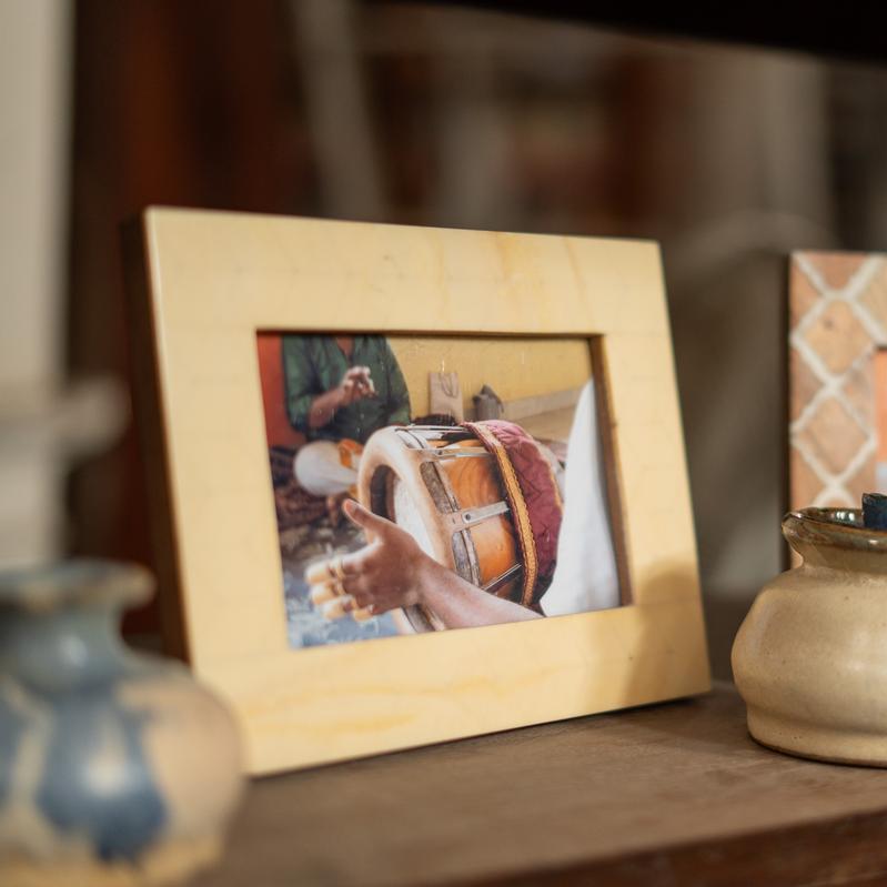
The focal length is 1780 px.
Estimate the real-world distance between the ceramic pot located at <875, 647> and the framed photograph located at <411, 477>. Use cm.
About 16 centimeters.
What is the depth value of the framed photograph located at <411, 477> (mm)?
The depth is 590 millimeters.
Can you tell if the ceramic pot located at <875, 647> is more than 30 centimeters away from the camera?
yes
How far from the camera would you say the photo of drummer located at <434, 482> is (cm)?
Its depth is about 59 centimeters.
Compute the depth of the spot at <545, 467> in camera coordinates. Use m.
Close to 0.62 meters.
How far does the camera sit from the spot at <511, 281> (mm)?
Somewhere near 616 millimeters.
